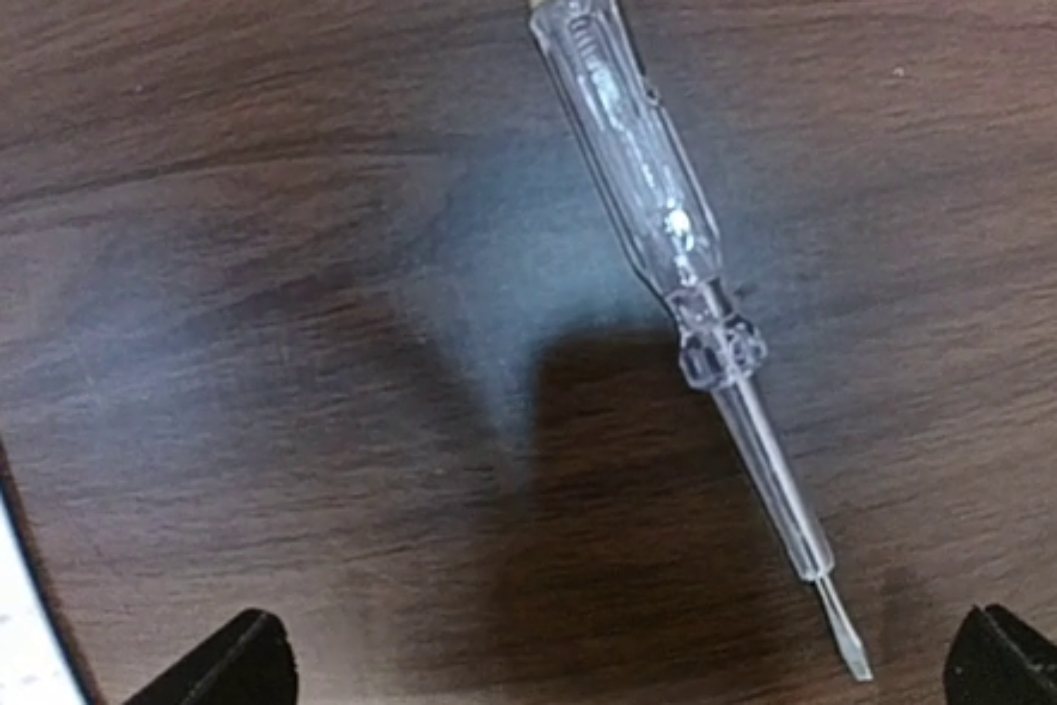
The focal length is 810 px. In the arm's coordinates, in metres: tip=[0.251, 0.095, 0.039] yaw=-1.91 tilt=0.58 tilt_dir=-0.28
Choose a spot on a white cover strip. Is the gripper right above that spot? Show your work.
White cover strip: at (5, 634)
Spot straight below the gripper: (630, 597)
Gap right in the image ≈ -0.129 m
Gap up in the image ≈ -0.021 m
Image right, in the arm's axes = (cos(yaw), sin(yaw)) = (cos(-1.91), sin(-1.91)) = (-0.333, -0.943)
Image up, in the arm's axes = (-sin(yaw), cos(yaw)) = (0.943, -0.333)
Move = gap right × image right + gap up × image up = -0.129 × (-0.333, -0.943) + (-0.021) × (0.943, -0.333) = (0.023, 0.129) m
Goal = tip + move = (0.251, 0.095) + (0.023, 0.129) = (0.274, 0.224) m
Distance to move = √(0.023² + 0.129²) = 0.131 m
Lined up (within 0.02 m)? 0.131 ≥ 0.02, so no
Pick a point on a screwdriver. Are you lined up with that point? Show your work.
Screwdriver: at (663, 223)
Spot straight below the gripper: (630, 597)
Gap right in the image ≈ 0.007 m
Gap up in the image ≈ 0.062 m
Image right, in the arm's axes = (cos(yaw), sin(yaw)) = (cos(-1.91), sin(-1.91)) = (-0.333, -0.943)
Image up, in the arm's axes = (-sin(yaw), cos(yaw)) = (0.943, -0.333)
Move = gap right × image right + gap up × image up = 0.007 × (-0.333, -0.943) + 0.062 × (0.943, -0.333) = (0.056, -0.027) m
Goal = tip + move = (0.251, 0.095) + (0.056, -0.027) = (0.307, 0.068) m
Distance to move = √(0.056² + (-0.027)²) = 0.062 m
Lined up (within 0.02 m)? 0.062 ≥ 0.02, so no
